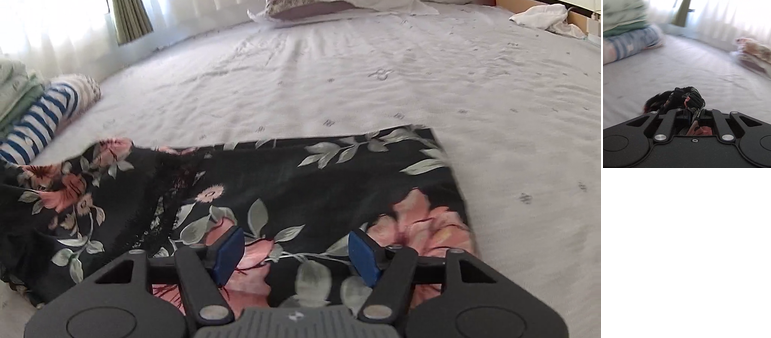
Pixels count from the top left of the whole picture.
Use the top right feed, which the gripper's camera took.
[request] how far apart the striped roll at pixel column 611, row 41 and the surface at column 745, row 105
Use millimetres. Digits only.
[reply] 686
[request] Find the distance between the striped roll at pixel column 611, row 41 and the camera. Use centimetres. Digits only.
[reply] 42.5
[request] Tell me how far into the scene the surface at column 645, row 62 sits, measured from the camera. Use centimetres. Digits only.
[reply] 56.0
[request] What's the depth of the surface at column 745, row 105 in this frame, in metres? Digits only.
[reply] 0.463
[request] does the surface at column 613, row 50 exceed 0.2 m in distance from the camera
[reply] yes
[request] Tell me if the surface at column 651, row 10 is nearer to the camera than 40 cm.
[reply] no
